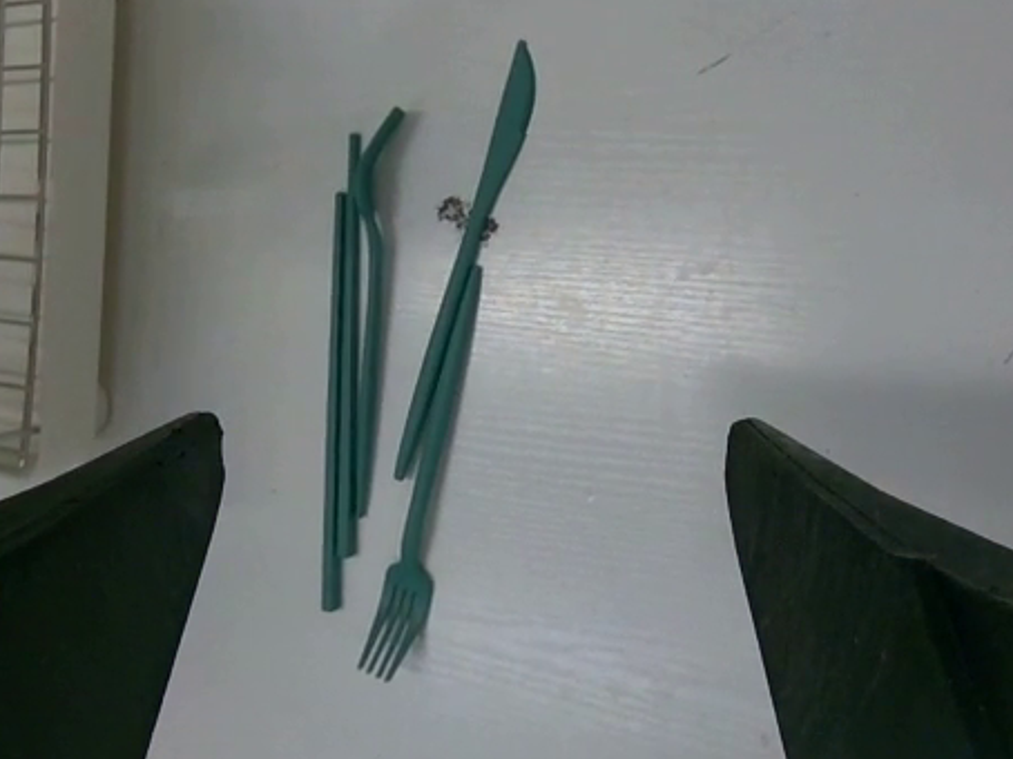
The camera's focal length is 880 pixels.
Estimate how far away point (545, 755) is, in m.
0.353
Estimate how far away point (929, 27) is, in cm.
29.0
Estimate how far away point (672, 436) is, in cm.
32.9
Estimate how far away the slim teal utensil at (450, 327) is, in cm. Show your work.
Physical span ≈ 18.0 cm
Edge pixels: (407, 473), (530, 57)
Span in pixels = √((530 − 407)² + (473 − 57)²) = 434 px
Depth = focal length × physical span ÷ span in pixels = 880 × 18.0 ÷ 434 = 36.5 cm
